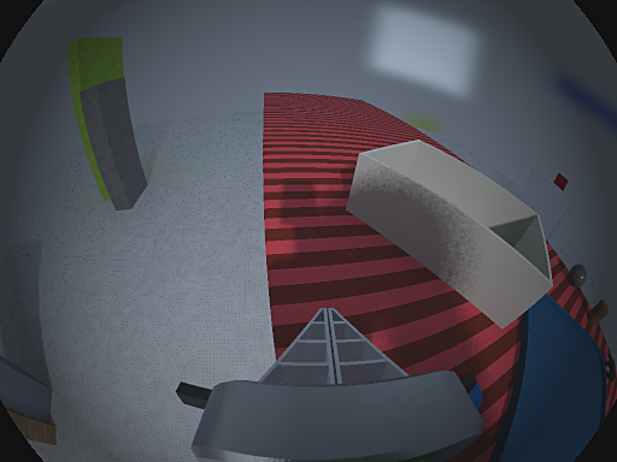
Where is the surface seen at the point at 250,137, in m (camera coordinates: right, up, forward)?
(-0.729, 1.165, 2.493)

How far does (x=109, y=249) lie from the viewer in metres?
1.011

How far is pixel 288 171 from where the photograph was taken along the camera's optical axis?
30.1cm

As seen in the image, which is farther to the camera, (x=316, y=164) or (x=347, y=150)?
(x=347, y=150)

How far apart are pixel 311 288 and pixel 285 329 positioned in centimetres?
4.0

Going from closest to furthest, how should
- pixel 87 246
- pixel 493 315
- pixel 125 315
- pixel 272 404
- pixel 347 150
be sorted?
pixel 272 404
pixel 493 315
pixel 347 150
pixel 125 315
pixel 87 246

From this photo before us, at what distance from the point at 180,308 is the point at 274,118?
89.6cm

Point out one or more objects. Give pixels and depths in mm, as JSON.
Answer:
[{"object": "bin", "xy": [453, 230], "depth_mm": 156}]

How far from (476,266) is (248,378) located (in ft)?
2.776

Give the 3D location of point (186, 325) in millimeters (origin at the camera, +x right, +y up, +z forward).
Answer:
(-541, -419, 801)

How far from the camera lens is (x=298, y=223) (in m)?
0.220

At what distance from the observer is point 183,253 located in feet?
3.593

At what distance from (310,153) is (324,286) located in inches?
10.25

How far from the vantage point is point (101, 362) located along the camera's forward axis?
54.2 centimetres

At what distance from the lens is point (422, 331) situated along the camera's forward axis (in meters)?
0.141

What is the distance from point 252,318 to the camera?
2.898ft

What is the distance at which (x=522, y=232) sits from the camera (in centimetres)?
20.4

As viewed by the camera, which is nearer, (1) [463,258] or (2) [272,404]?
(2) [272,404]
